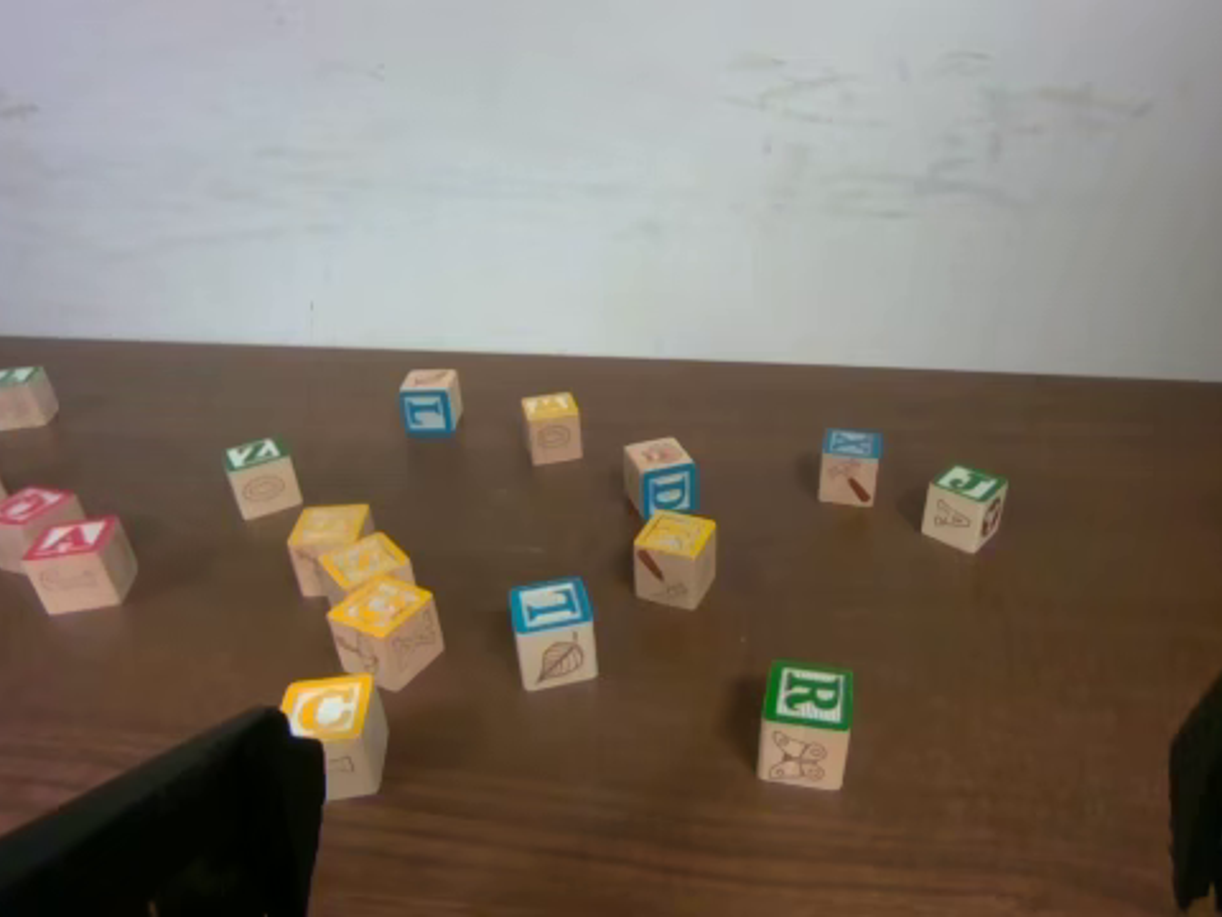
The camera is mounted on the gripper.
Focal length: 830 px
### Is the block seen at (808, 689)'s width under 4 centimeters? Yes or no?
yes

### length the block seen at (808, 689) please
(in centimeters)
approximately 4.2 centimeters

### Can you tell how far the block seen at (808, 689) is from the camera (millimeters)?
approximately 295 millimeters

